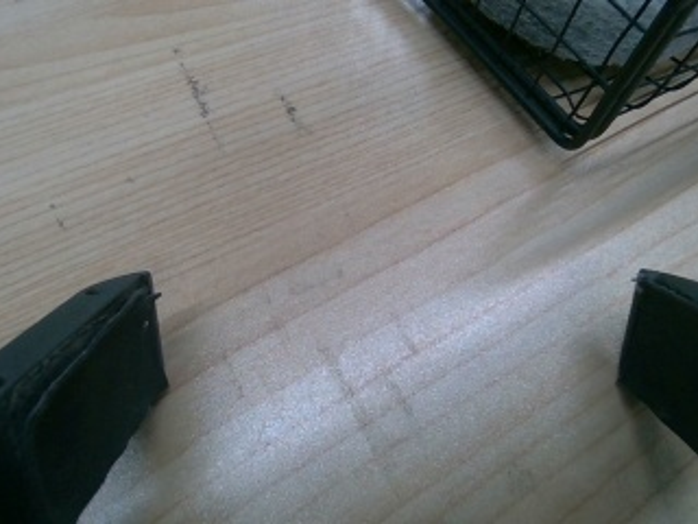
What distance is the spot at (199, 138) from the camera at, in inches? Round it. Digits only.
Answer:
5
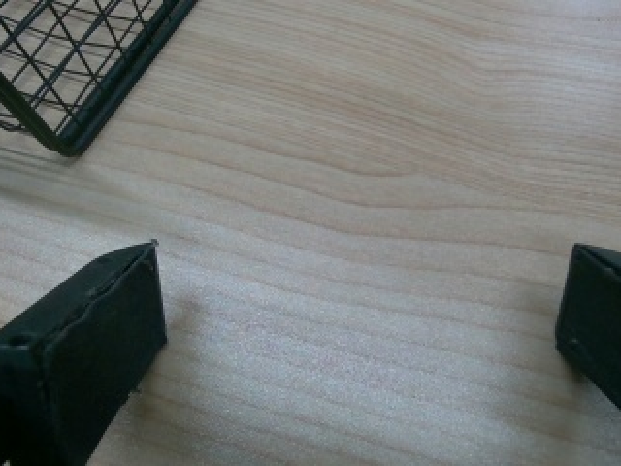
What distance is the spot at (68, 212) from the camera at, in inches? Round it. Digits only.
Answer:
4
